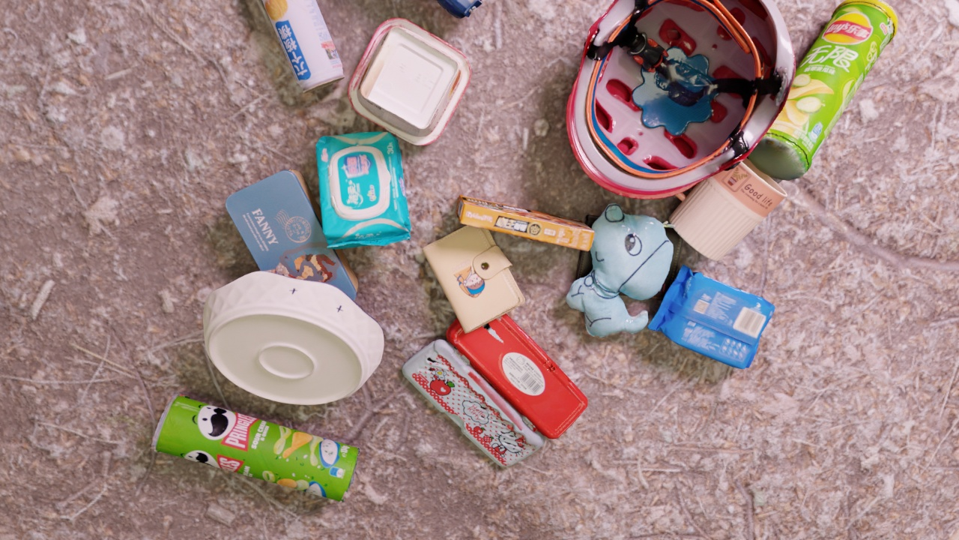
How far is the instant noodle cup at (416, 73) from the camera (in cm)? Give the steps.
Edges: (361, 55), (456, 109)
True span parallel to the image plane ≈ 11.5 cm
Apparent span = √((456 − 361)² + (109 − 55)²) = 109 px
Focal length ≈ 690 px
Distance from the camera = focal length × true span / apparent span = 690 × 11.5 / 109 = 72.8 cm
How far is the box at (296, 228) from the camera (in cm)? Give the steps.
Edges: (282, 170), (352, 299)
True span parallel to the image plane ≈ 16.8 cm
Apparent span = √((352 − 282)² + (299 − 170)²) = 147 px
Distance from the camera = focal length × true span / apparent span = 690 × 16.8 / 147 = 78.9 cm
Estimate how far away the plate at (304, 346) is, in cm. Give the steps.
Edges: (203, 337), (384, 337)
True span parallel to the image plane ≈ 20.3 cm
Apparent span = 384 − 203 = 181 px
Distance from the camera = focal length × true span / apparent span = 690 × 20.3 / 181 = 77.4 cm
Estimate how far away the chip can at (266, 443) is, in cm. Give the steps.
Edges: (157, 423), (352, 477)
True span parallel to the image plane ≈ 24.7 cm
Apparent span = √((352 − 157)² + (477 − 423)²) = 202 px
Distance from the camera = focal length × true span / apparent span = 690 × 24.7 / 202 = 84.4 cm
